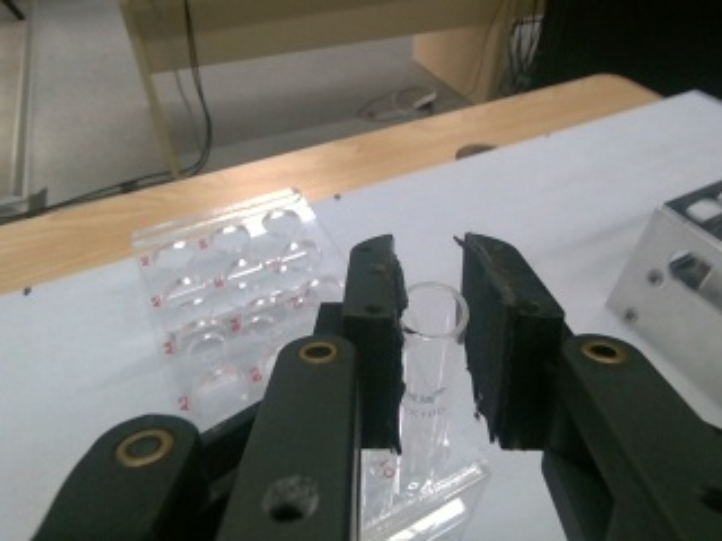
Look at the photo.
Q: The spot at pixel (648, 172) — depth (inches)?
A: 14.8
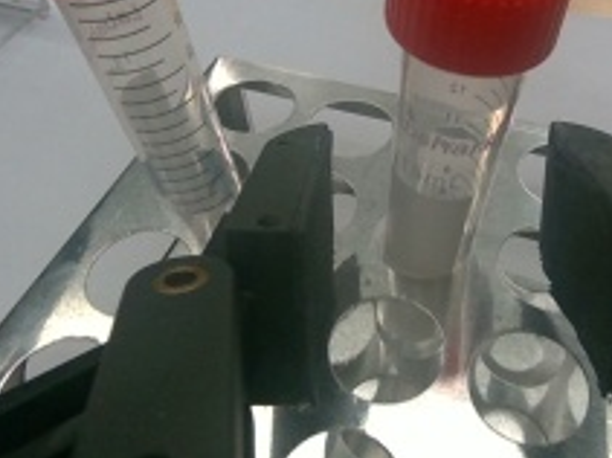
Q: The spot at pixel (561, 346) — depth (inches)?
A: 3.5
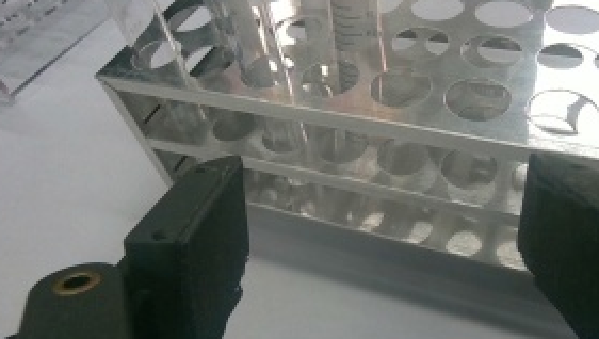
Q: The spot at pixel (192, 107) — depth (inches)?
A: 7.2
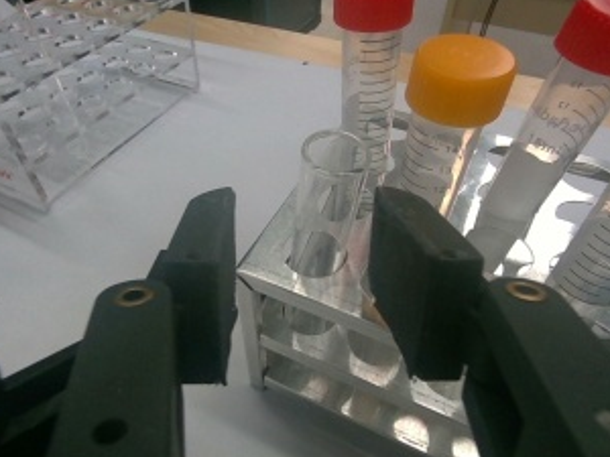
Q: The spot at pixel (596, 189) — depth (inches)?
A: 5.9
